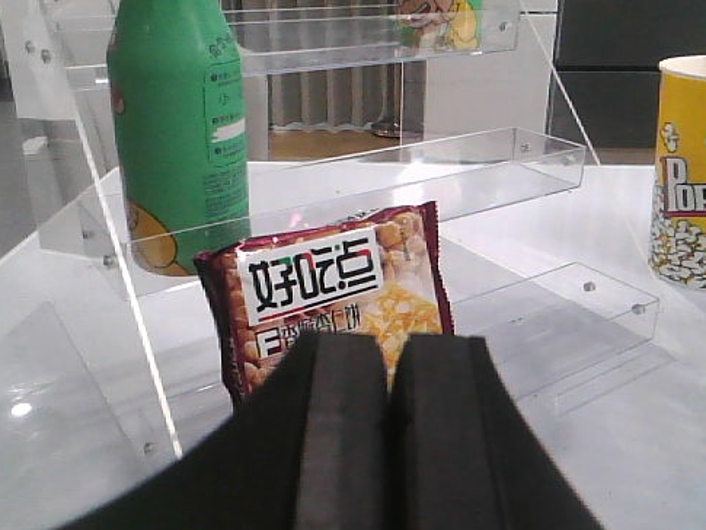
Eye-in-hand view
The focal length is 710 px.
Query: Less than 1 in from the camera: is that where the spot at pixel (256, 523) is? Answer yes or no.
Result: no
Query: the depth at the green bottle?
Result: Estimated at 13.6 in.
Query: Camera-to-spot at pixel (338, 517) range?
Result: 2.9 in.
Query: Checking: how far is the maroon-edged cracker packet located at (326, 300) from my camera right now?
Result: Roughly 14.7 in from the viewpoint.
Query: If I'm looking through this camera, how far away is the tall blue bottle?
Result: I can't find the tall blue bottle in this picture.
